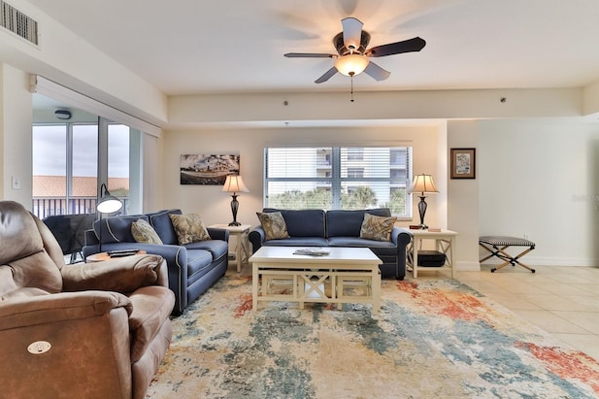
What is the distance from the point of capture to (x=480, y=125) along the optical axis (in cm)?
429

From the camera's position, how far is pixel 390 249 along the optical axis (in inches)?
139

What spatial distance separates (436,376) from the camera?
1.66 meters

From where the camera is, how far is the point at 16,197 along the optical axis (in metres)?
2.30

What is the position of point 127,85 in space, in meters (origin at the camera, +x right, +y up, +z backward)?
(-2.01, 1.33, -3.24)

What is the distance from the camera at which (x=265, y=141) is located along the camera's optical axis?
466cm

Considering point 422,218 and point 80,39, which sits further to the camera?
point 422,218

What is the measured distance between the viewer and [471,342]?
81.0 inches

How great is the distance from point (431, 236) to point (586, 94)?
111 inches

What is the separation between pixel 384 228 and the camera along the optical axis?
384cm

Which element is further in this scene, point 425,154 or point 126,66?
point 425,154

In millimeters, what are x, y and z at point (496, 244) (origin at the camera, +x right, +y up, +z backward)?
(2768, -627, -3976)

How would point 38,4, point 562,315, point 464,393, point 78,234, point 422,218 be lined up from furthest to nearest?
point 422,218 > point 78,234 > point 562,315 > point 38,4 > point 464,393

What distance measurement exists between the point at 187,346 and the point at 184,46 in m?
2.66

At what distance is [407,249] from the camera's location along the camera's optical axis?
395 cm

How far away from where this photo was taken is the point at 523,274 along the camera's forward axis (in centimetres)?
388

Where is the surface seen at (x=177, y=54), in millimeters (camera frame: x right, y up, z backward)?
(-1276, 1508, -2896)

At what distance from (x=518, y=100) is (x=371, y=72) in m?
2.65

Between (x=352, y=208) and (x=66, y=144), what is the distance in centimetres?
406

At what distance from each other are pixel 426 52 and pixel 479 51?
1.71 feet

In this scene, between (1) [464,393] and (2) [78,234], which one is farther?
(2) [78,234]

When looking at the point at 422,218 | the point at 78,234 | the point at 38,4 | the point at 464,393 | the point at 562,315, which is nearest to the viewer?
the point at 464,393

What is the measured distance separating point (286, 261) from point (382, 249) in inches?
61.0
